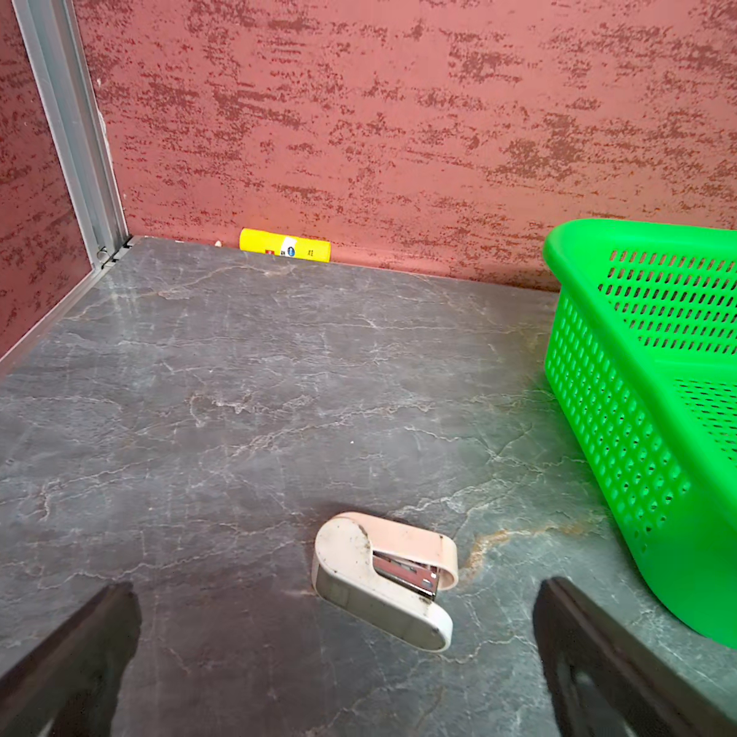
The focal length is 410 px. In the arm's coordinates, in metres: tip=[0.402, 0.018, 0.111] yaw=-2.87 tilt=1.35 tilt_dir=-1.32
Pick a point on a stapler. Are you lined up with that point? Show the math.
Stapler: at (383, 564)
Going straight down, the gripper lands at: (310, 723)
Error right in the image ≈ 0.029 m
Error up in the image ≈ 0.049 m
Image right, in the arm's axes = (cos(yaw), sin(yaw)) = (cos(-2.87), sin(-2.87)) = (-0.963, -0.268)
Image up, in the arm's axes = (-sin(yaw), cos(yaw)) = (0.268, -0.963)
Move = error right * image right + error up * image up = 0.029 * (-0.963, -0.268) + 0.049 * (0.268, -0.963) = (-0.015, -0.055) m
Goal = tip + move = (0.402, 0.018) + (-0.015, -0.055) = (0.387, -0.037) m
Length of the move = sqrt((-0.015)^2 + (-0.055)^2) = 0.057 m
Lined up (within 0.02 m)? 0.057 >= 0.02, so no
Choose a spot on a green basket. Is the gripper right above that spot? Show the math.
Green basket: at (727, 344)
Going straight down, the gripper lands at: (310, 723)
Error right in the image ≈ 0.321 m
Error up in the image ≈ 0.224 m
Image right, in the arm's axes = (cos(yaw), sin(yaw)) = (cos(-2.87), sin(-2.87)) = (-0.963, -0.268)
Image up, in the arm's axes = (-sin(yaw), cos(yaw)) = (0.268, -0.963)
Move = error right * image right + error up * image up = 0.321 * (-0.963, -0.268) + 0.224 * (0.268, -0.963) = (-0.249, -0.302) m
Goal = tip + move = (0.402, 0.018) + (-0.249, -0.302) = (0.153, -0.284) m
Length of the move = sqrt((-0.249)^2 + (-0.302)^2) = 0.391 m
Lined up (within 0.02 m)? 0.391 >= 0.02, so no
